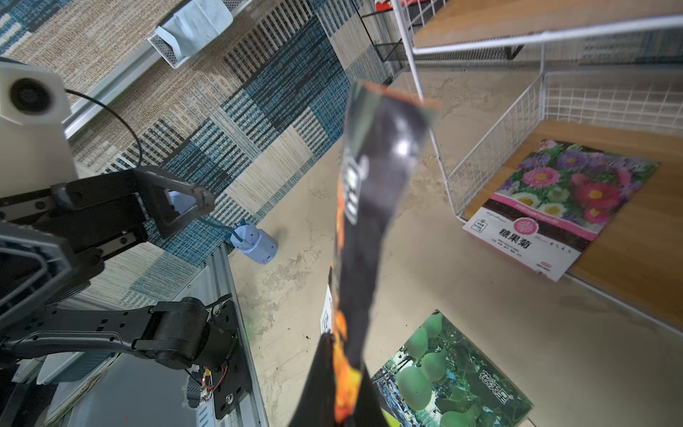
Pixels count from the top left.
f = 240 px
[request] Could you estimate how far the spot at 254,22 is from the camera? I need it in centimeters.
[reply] Roughly 54.3 centimeters.
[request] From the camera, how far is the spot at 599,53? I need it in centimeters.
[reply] I'd estimate 39.3 centimeters.
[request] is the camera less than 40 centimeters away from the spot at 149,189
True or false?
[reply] True.
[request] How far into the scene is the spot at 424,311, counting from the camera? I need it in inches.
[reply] 12.5 inches from the camera.
